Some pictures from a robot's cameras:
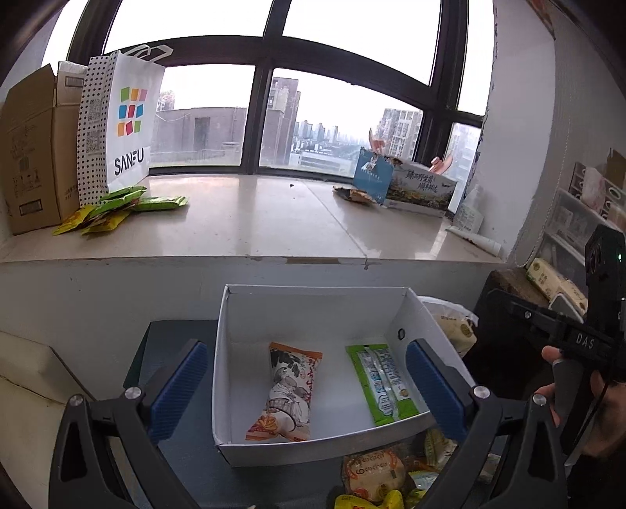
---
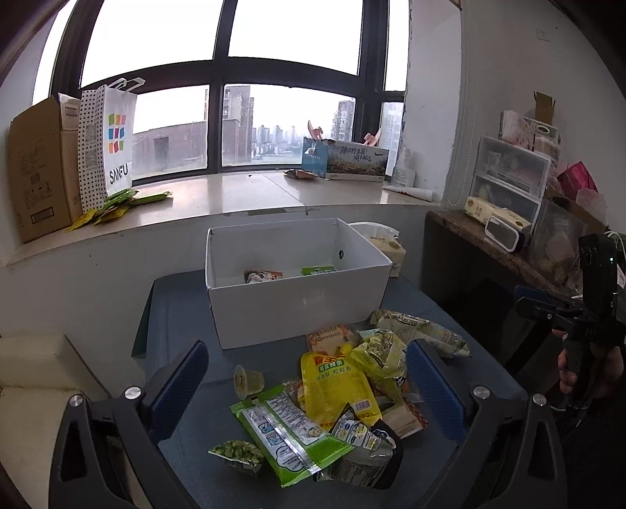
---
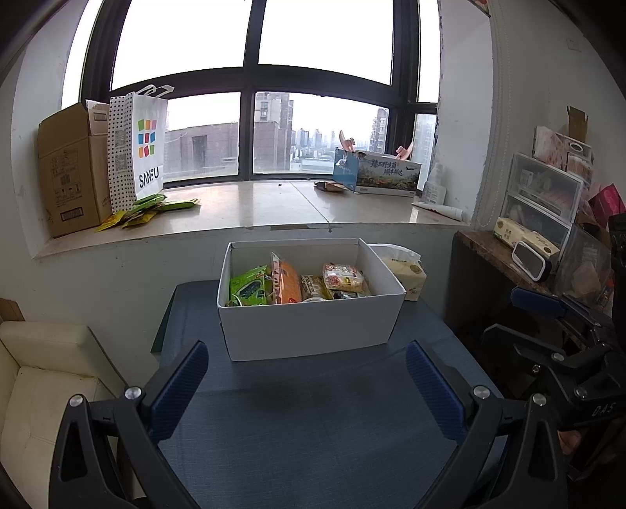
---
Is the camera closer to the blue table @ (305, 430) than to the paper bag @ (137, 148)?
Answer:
Yes.
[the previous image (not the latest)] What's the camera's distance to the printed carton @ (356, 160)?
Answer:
88.1 cm.
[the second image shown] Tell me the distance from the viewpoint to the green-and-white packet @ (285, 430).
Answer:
21.5 cm.
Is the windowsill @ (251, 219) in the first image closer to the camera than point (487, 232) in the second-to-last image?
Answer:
Yes.
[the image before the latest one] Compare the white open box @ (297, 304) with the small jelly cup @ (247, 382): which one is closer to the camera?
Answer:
The small jelly cup.
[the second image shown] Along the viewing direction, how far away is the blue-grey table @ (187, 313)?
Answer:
40.5 cm.
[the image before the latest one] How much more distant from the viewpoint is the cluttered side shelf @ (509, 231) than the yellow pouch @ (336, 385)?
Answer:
24.1 cm.
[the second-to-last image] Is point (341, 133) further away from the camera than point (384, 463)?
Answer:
Yes.
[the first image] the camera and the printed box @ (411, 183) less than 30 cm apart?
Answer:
No.
